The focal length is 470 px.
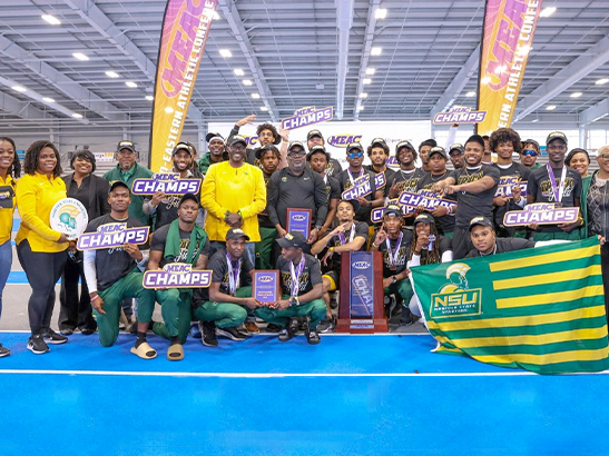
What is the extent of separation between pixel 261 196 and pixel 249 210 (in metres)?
0.25

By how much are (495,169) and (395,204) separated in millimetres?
1302

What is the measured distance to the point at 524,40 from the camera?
25.8 feet

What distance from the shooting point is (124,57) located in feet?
54.8

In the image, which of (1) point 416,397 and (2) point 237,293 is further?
(2) point 237,293

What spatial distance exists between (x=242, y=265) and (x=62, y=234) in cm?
175

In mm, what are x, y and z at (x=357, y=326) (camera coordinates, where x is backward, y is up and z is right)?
(-5242, -1105, 600)

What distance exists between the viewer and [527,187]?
193 inches

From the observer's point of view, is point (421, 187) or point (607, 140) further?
point (607, 140)

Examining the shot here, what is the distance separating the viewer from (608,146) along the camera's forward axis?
174 inches

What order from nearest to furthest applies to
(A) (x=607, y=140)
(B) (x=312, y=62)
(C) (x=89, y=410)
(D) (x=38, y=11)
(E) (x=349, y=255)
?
(C) (x=89, y=410) → (E) (x=349, y=255) → (D) (x=38, y=11) → (B) (x=312, y=62) → (A) (x=607, y=140)

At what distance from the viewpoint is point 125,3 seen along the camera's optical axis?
12.6m

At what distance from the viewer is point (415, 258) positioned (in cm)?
522

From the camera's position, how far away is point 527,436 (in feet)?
9.48

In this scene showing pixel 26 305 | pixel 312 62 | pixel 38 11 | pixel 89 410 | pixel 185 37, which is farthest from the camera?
pixel 312 62

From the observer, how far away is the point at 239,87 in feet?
67.6

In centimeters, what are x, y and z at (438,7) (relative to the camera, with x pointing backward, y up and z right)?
(-1282, 607, 367)

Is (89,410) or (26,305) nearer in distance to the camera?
(89,410)

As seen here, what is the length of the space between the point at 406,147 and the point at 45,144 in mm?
4250

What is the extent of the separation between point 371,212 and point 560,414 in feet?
10.6

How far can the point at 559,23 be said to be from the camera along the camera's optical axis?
13.8 m

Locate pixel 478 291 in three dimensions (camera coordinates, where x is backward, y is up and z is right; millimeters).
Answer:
(-4210, -578, 1570)

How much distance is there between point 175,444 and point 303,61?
16.3 meters
